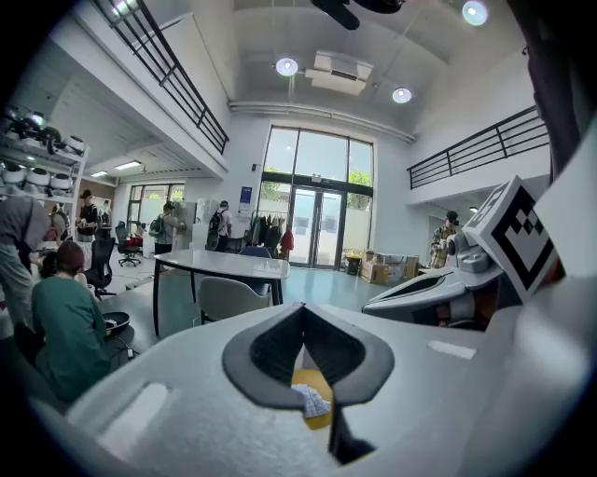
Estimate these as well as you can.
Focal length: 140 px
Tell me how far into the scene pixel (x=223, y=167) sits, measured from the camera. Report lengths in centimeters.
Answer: 321.9 cm, roughly.
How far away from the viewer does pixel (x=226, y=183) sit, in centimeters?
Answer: Roughly 345.4 cm from the viewpoint.
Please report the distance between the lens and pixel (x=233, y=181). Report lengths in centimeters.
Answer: Pixel (x=233, y=181) sits about 347.0 cm away.
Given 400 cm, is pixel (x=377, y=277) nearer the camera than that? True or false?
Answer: true
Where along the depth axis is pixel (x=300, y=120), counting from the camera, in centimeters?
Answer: 349.9 cm or so.
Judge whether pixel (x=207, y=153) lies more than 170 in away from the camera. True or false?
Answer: false
